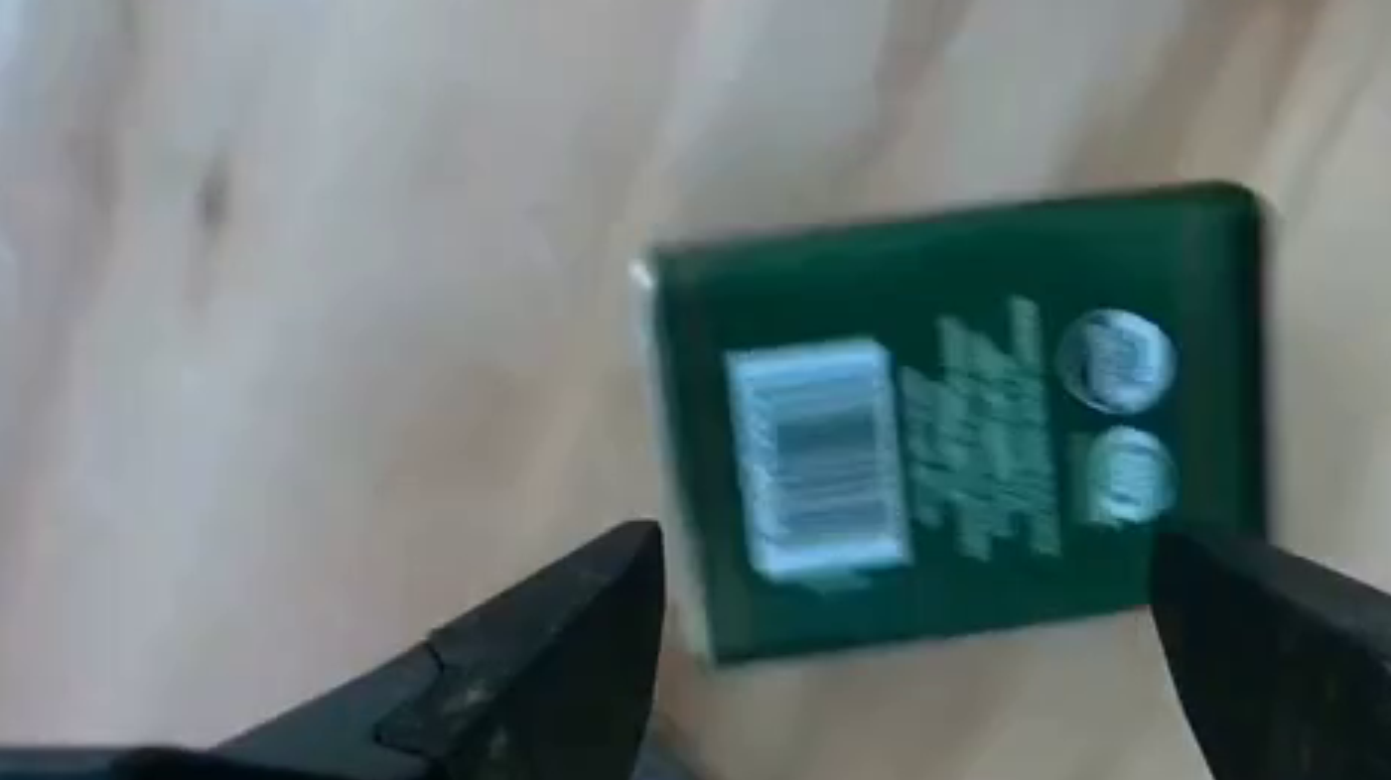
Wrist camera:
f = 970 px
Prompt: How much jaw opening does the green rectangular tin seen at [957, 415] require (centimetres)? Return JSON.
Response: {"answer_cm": 8}

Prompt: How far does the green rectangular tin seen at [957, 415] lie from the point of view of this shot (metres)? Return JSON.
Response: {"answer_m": 0.13}

